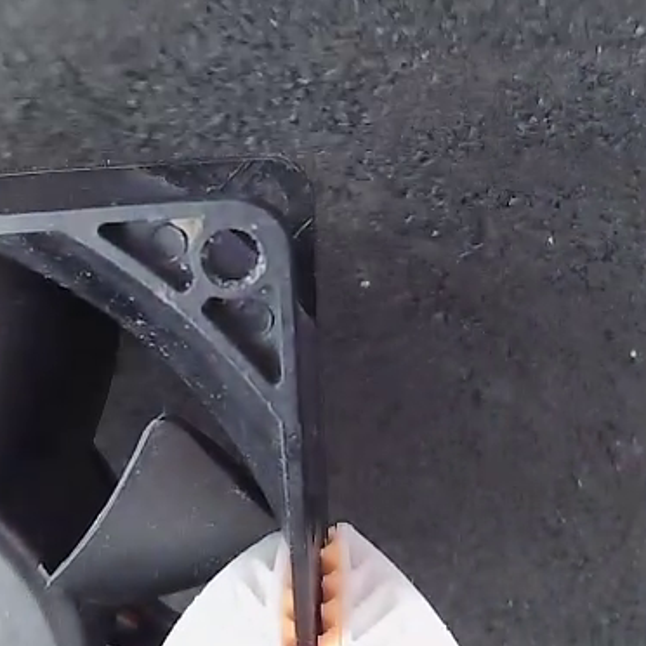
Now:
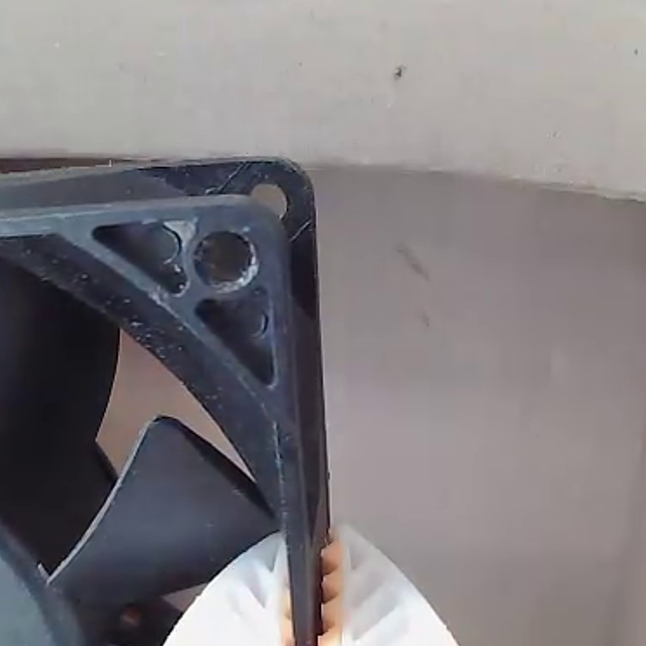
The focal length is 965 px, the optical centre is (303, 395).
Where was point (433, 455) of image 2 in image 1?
out of view
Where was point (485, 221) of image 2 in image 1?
out of view
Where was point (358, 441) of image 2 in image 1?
out of view
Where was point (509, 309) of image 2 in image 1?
out of view
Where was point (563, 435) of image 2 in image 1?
out of view
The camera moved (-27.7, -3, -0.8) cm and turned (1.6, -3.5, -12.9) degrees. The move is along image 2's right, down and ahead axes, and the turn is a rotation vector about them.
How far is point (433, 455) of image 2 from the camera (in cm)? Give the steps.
Same point in image 1: out of view, so can't triangulate
Estimated depth ≈ 22.3 cm
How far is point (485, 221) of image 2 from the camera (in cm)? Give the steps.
Same point in image 1: out of view, so can't triangulate
Estimated depth ≈ 20.7 cm
